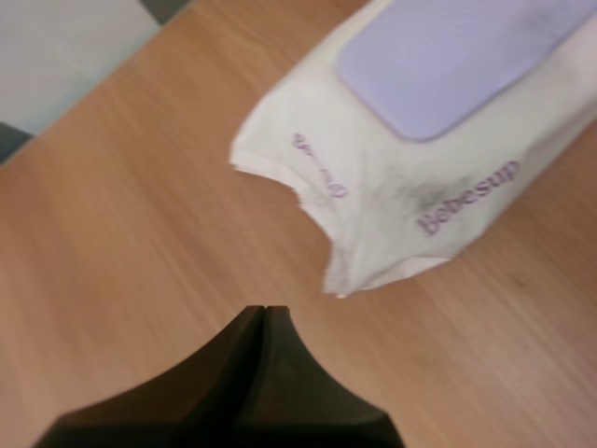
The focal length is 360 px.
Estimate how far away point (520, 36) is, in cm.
15.0
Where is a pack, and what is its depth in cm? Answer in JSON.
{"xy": [410, 186], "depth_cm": 16.0}
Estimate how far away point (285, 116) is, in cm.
18.9
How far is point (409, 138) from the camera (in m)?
0.16
